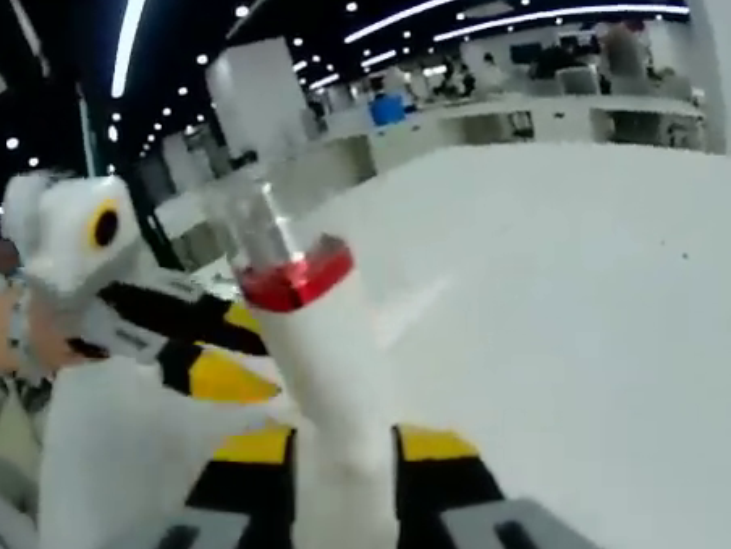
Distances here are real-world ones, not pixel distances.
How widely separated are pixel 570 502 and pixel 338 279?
16.2 cm

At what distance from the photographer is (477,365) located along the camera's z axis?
0.230 metres

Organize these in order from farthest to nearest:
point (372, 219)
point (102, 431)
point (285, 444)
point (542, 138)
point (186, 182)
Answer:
point (186, 182), point (542, 138), point (372, 219), point (102, 431), point (285, 444)

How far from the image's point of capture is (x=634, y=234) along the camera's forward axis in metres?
0.312

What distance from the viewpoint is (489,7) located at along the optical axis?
318.7 cm

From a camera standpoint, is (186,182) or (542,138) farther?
(186,182)

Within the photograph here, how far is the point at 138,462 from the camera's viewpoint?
206 mm

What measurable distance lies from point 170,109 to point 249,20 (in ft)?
6.458

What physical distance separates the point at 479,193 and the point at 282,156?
3762 mm

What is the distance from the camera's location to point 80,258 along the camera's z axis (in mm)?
135

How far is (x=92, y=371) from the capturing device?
0.362 m

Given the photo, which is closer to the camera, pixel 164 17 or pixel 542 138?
pixel 542 138

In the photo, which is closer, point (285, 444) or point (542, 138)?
point (285, 444)

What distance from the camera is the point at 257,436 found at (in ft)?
0.319

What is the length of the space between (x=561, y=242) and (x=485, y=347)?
19.5 cm

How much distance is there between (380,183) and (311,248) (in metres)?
0.742

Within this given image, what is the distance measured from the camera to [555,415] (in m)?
0.170

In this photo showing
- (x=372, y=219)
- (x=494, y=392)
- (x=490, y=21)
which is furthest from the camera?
(x=490, y=21)

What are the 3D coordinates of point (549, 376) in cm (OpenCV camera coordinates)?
(12.5, 6.8, 19.8)

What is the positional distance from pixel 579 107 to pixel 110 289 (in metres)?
2.404

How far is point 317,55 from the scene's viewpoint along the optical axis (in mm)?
4369

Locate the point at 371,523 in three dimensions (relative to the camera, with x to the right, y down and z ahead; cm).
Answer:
(0.5, 13.3, 14.5)

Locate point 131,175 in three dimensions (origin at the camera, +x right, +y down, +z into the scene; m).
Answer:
(-0.616, -0.267, 0.715)
